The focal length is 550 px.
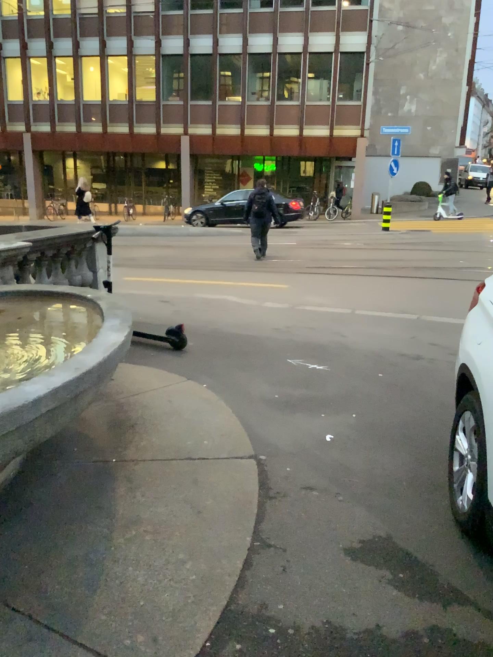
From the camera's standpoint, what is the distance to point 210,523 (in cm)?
256

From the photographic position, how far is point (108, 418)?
3.60 meters

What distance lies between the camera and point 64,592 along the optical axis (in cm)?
210

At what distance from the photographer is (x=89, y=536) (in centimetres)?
243

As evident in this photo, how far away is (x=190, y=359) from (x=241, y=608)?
295 cm

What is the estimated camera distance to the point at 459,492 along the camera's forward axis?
2619mm

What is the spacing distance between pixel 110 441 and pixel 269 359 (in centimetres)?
194

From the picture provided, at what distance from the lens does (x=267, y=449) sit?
10.8ft

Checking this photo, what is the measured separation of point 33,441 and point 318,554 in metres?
1.29

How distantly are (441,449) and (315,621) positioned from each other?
1.61 metres

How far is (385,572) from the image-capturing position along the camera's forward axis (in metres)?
2.27

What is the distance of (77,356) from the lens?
239 cm

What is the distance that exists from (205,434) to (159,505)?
0.83 meters

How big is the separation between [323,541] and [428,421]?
1.53 m

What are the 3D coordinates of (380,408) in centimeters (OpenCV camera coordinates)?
(95, 61, 387)

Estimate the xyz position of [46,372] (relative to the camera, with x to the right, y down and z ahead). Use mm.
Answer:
(-810, 207, 2225)

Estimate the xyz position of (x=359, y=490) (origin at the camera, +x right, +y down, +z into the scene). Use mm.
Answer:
(599, 888, 2877)

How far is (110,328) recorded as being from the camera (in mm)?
2865
